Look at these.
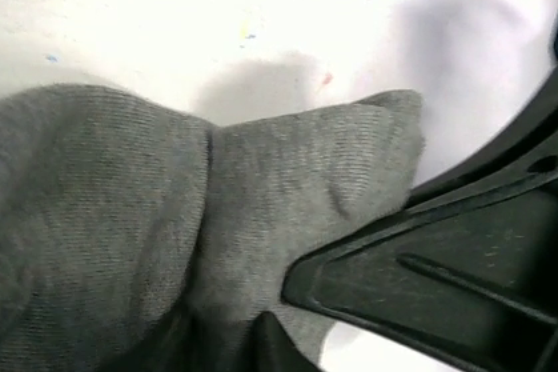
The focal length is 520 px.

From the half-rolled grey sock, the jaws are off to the right as seen in the photo.
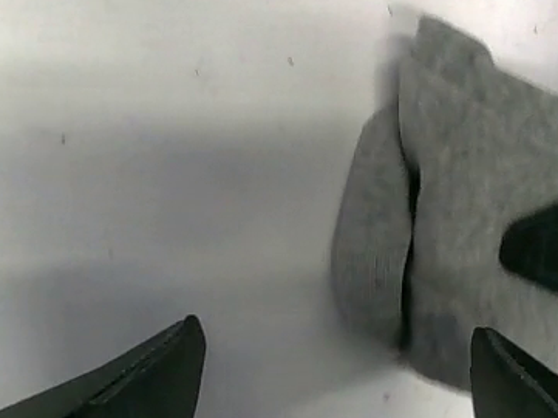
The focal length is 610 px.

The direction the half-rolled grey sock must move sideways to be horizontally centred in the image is left.
